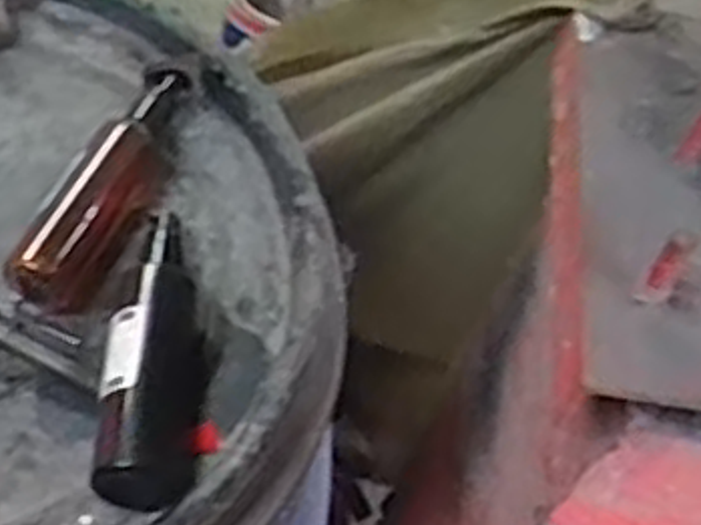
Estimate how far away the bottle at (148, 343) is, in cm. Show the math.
Endpoints: (171, 212), (133, 510)
Physical size ~ 13.7 cm
Size in the image = sqrt((171 - 133)**2 + (510 - 212)**2) = 300 px
Focal length ~ 1230 px
Distance = focal length * physical size / size in the image = 1230 * 13.7 / 300 = 56.2 cm
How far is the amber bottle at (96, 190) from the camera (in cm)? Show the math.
Endpoints: (184, 70), (34, 305)
Physical size ~ 14.1 cm
Size in the image = sqrt((184 - 34)**2 + (305 - 70)**2) = 279 px
Distance = focal length * physical size / size in the image = 1230 * 14.1 / 279 = 62.2 cm
